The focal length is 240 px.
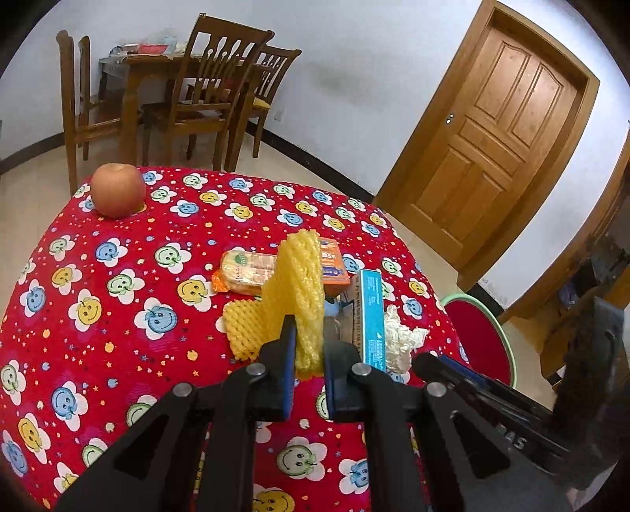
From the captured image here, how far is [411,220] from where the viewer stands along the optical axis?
5.899 ft

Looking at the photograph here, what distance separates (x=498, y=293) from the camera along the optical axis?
4.493ft

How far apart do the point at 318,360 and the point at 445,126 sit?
1858 mm

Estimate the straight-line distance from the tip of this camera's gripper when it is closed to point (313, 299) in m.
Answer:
0.019

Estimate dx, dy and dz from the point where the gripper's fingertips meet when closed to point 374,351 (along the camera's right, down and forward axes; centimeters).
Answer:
(4.6, 3.2, 3.6)

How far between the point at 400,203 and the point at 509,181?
2.986 ft

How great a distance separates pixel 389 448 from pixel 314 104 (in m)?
2.069

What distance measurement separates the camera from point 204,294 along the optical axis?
20.5 cm

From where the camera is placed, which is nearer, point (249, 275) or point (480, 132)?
point (249, 275)

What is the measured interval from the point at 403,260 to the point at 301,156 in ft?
5.853

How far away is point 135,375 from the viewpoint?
0.129 m

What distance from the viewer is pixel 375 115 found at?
56.79 inches

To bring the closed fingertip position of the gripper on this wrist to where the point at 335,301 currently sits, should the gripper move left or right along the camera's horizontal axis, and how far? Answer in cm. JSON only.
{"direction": "right", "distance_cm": 2.1}

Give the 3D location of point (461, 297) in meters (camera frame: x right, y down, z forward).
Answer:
(0.298, 0.073, 0.415)

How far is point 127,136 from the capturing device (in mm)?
737

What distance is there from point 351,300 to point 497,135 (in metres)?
1.807

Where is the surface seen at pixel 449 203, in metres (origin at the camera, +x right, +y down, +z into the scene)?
(1.022, -0.431, 1.567)

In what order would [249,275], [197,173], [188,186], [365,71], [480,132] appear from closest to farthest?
[249,275] < [188,186] < [197,173] < [480,132] < [365,71]

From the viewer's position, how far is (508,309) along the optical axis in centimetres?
134.3

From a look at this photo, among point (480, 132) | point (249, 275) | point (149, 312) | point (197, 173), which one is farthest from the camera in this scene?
point (480, 132)

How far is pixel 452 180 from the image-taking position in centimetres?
148.6

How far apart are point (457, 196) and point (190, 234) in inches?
70.87

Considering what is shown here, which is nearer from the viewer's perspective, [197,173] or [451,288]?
[197,173]

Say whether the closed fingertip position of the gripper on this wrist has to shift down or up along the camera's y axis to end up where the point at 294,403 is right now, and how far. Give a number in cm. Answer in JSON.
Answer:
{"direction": "down", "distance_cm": 7.6}

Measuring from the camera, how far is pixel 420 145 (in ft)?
4.699

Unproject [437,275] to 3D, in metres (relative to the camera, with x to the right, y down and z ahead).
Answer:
(0.878, 0.100, 1.535)

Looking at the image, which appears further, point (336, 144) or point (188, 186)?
point (336, 144)
